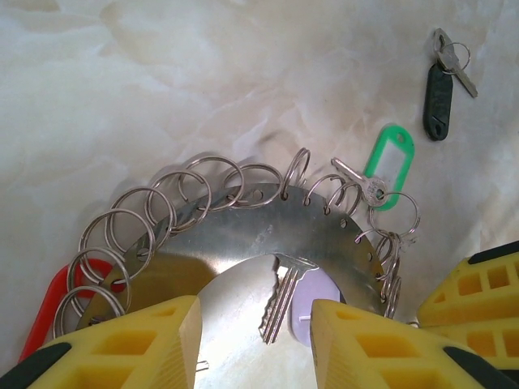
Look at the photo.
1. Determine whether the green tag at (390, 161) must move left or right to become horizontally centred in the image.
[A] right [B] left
[B]
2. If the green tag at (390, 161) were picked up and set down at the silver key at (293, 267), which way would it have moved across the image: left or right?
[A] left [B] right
[A]
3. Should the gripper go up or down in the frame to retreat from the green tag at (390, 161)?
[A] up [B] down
[B]
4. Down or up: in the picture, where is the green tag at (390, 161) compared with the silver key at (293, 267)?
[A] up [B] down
[A]
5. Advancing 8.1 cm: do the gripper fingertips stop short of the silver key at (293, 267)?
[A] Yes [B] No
[B]
